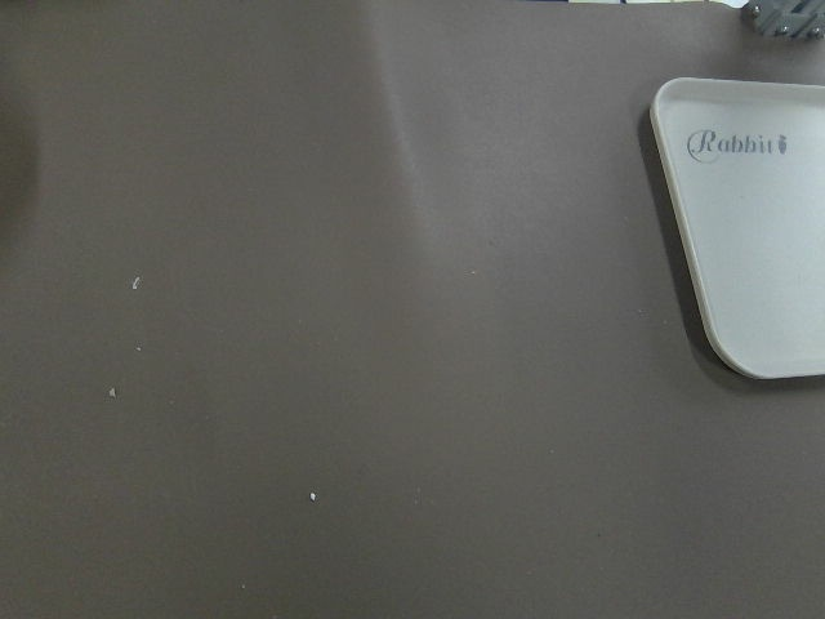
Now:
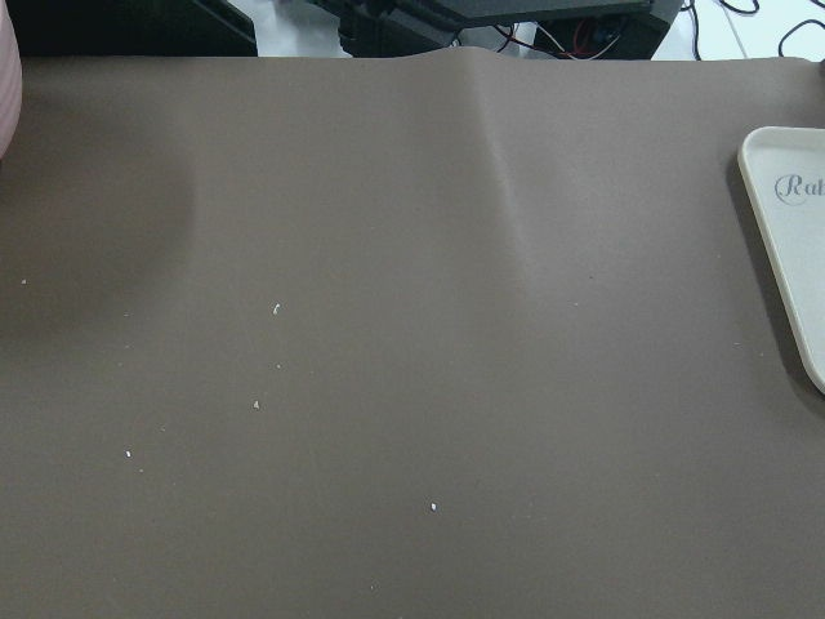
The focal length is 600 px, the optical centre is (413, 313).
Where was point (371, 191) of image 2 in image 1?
[249, 147]
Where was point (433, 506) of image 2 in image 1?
[312, 495]
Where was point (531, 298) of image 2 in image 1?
[426, 266]
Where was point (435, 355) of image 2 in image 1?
[317, 331]
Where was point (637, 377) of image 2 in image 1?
[535, 348]
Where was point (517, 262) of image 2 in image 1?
[412, 226]
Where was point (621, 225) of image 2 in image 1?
[526, 184]
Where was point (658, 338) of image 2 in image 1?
[558, 307]
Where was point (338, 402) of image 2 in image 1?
[207, 387]
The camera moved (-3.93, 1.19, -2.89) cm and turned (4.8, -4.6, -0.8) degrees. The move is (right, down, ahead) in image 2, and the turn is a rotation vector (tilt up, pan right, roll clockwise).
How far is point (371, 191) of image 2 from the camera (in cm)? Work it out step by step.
Match in image 1: (249, 147)
Lens distortion: small
Without the rotation = (249, 147) rotated by (-4.8, 4.6, 0.8) degrees = (304, 201)
Disparity in x = 304 − 371 = -67 px
Pixels from centre = 304 − 413 = -109 px
Depth = (focal length × move right − pixels from centre × move ahead) / disparity = (600 × (-3.93) − (-109) × (-2.89)) / (-67) = (-2358 − 315.01) / (-67) = -2673.01 / (-67) = 39.9 cm
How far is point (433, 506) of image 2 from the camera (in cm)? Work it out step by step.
Match in image 1: (312, 495)
Lens distortion: small
Without the rotation = (312, 495) rotated by (-4.8, 4.6, 0.8) degrees = (356, 548)
Disparity in x = 356 − 433 = -77 px
Pixels from centre = 356 − 413 = -57 px
Depth = (focal length × move right − pixels from centre × move ahead) / disparity = (600 × (-3.93) − (-57) × (-2.89)) / (-77) = (-2358 − 164.73) / (-77) = -2522.73 / (-77) = 32.8 cm
